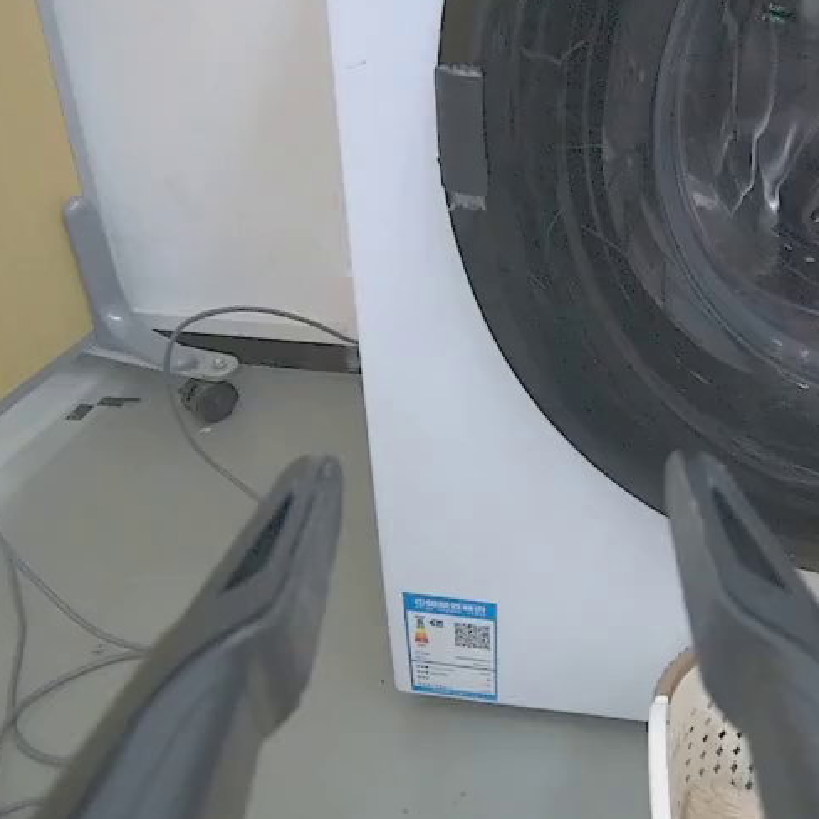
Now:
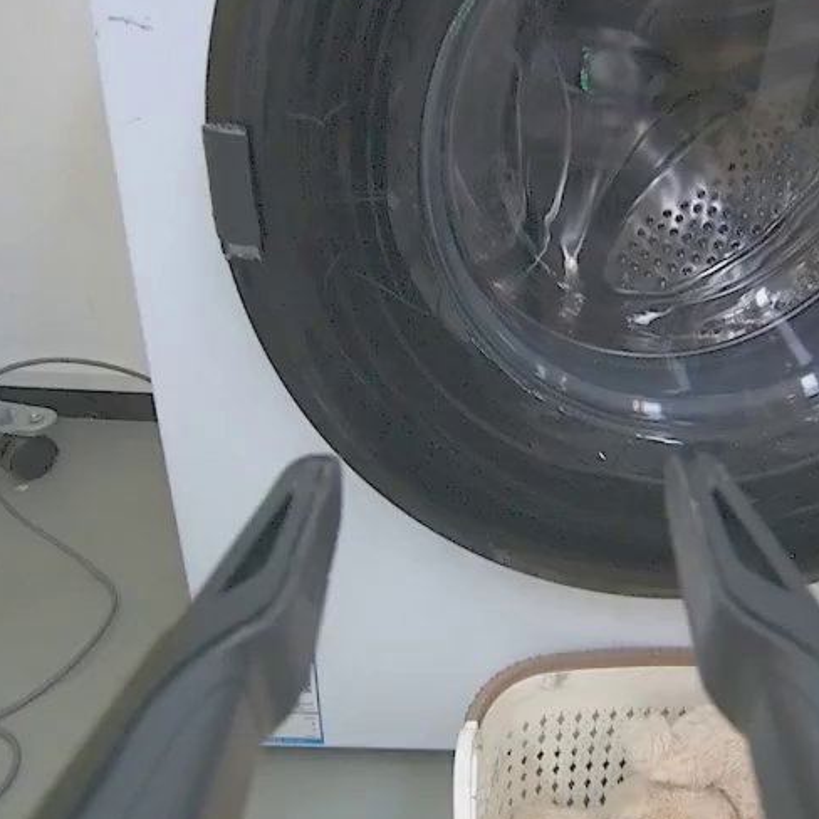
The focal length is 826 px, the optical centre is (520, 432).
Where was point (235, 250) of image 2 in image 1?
[461, 200]
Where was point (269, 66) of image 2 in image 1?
[510, 1]
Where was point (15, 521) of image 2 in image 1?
[204, 462]
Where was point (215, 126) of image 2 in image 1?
[450, 69]
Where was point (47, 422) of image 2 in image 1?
[229, 368]
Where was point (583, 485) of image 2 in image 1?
[801, 459]
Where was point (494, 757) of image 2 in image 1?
[678, 733]
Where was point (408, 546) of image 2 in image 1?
[602, 511]
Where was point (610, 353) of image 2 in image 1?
out of view
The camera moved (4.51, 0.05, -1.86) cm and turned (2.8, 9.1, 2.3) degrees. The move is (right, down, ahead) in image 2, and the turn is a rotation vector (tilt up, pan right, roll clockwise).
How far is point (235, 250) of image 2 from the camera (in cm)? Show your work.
Match in image 1: (461, 200)
Lens distortion: small
Corrected for the turn = (461, 200) rotated by (-2.8, -9.1, -2.3) degrees = (319, 243)
Parallax in x = 319 - 235 = 84 px
Pixels from centre = 319 - 520 = -201 px
Depth = (focal length * move right - pixels from centre * move ahead) / parallax = (826 * 4.51 - (-201) * (-1.86)) / 84 = (3725.26 - 373.86) / 84 = 3351.4 / 84 = 39.9 cm
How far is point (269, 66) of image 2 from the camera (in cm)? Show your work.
Match in image 1: (510, 1)
Lens distortion: small
Corrected for the turn = (510, 1) rotated by (-2.8, -9.1, -2.3) degrees = (363, 48)
Parallax in x = 363 - 269 = 94 px
Pixels from centre = 363 - 520 = -157 px
Depth = (focal length * move right - pixels from centre * move ahead) / parallax = (826 * 4.51 - (-157) * (-1.86)) / 94 = (3725.26 - 292.02) / 94 = 3433.24 / 94 = 36.5 cm
